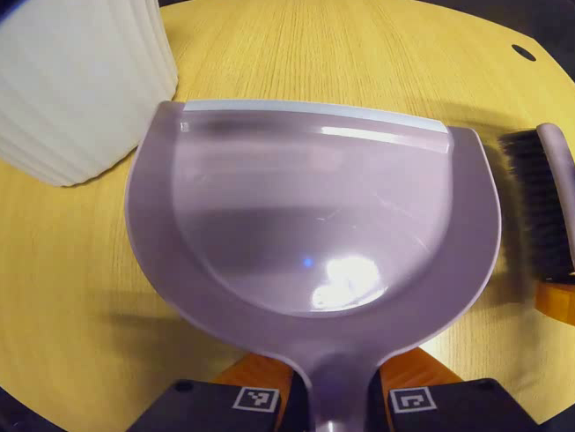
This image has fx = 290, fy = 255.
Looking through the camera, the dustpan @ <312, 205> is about 0.154 m away.
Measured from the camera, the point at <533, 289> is 0.152 m away.
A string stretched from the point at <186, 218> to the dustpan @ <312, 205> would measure 0.070 m.
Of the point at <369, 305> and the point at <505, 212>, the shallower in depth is the point at <369, 305>.
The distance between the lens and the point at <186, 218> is 0.150 m.
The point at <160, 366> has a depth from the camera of 0.153 m.
